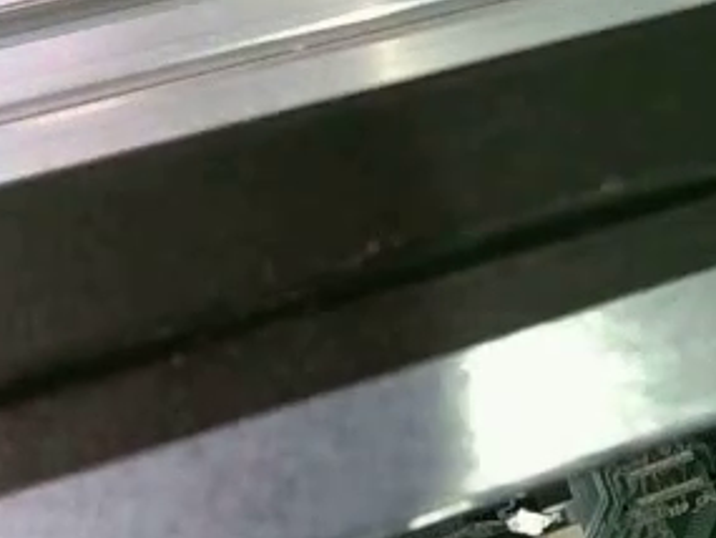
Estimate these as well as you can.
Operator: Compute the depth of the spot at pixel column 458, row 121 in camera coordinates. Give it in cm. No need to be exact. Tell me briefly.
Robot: Somewhere near 4 cm.
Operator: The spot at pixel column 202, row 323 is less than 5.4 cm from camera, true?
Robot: Yes
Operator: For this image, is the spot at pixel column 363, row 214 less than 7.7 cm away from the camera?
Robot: Yes
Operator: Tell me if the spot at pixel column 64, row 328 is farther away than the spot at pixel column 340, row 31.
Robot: No
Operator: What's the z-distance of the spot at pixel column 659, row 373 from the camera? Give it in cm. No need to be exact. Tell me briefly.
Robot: The spot at pixel column 659, row 373 sits about 5 cm away.
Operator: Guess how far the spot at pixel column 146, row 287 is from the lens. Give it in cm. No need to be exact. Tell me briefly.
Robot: The camera is 4 cm from the spot at pixel column 146, row 287.
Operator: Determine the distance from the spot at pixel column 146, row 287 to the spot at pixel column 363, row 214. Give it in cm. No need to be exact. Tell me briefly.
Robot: I'd say 1 cm.
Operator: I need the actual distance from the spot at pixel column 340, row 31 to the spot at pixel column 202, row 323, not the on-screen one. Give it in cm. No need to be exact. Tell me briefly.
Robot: I get 20 cm.
